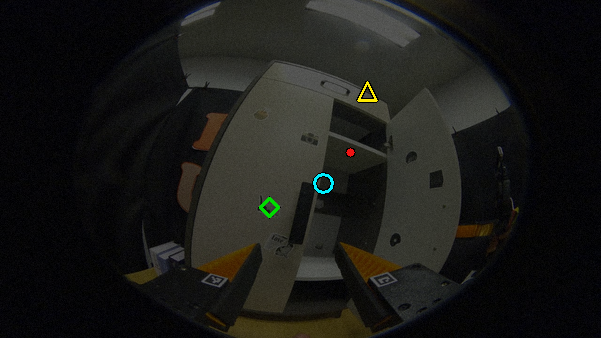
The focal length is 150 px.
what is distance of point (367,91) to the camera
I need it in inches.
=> 19.9 inches
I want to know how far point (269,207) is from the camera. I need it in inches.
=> 11.8 inches
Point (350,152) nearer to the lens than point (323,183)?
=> Yes
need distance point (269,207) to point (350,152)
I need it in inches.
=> 12.6 inches
